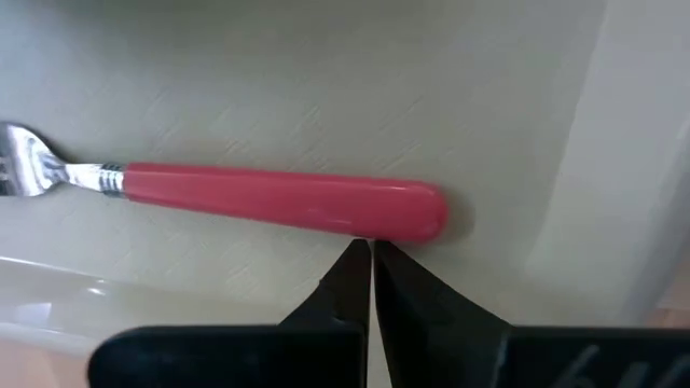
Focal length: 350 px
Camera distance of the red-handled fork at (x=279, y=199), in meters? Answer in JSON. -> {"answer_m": 0.105}
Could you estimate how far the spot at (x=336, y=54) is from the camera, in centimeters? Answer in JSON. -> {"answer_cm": 9.7}
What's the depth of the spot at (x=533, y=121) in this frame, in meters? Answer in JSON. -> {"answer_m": 0.095}
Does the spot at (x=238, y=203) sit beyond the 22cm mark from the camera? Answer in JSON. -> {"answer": false}
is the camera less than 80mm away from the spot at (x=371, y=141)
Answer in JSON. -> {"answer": false}
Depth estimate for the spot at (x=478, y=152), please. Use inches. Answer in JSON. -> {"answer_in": 3.9}
